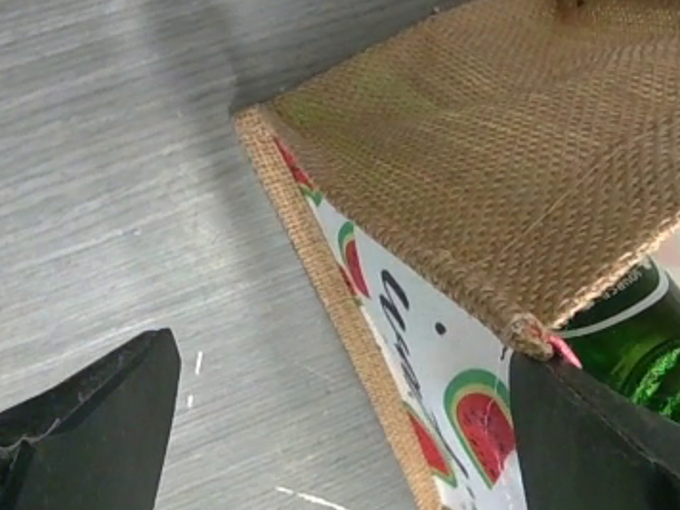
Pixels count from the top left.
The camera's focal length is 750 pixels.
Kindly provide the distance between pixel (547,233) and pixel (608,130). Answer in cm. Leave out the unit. 3.8
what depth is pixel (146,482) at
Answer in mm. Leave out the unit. 130
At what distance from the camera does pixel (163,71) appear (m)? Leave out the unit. 0.239
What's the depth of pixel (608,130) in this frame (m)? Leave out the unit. 0.166
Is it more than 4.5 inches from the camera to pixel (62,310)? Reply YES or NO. YES
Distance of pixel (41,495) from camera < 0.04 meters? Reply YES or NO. NO
